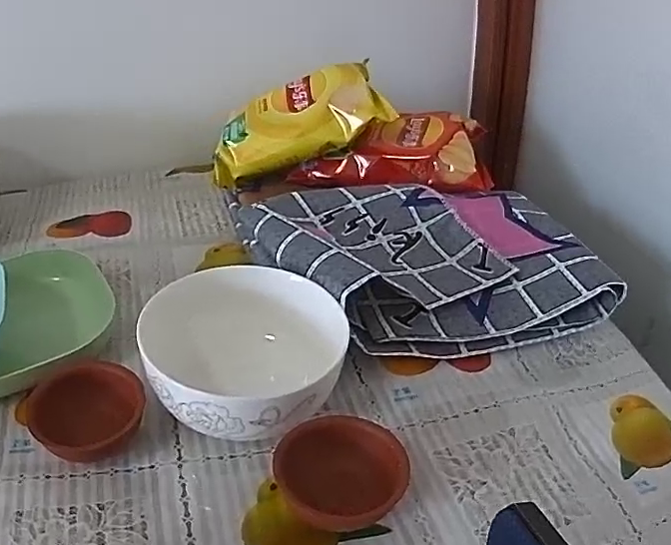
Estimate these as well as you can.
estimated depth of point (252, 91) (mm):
692
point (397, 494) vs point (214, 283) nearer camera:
point (397, 494)
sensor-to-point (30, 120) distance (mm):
613
